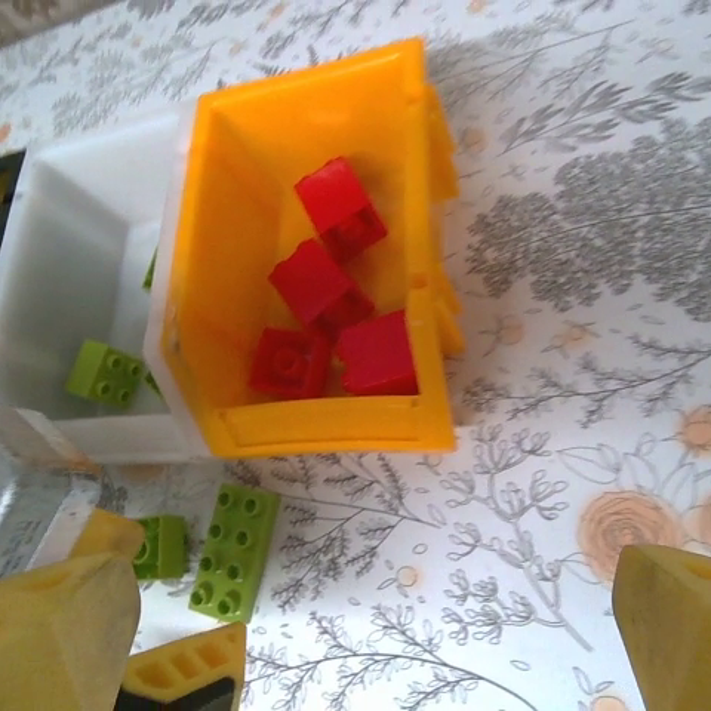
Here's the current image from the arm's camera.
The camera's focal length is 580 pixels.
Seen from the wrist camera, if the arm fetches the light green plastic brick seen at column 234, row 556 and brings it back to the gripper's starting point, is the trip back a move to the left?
no
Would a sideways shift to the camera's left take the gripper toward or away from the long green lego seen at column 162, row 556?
toward
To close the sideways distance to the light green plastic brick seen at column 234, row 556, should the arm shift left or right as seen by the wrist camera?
left
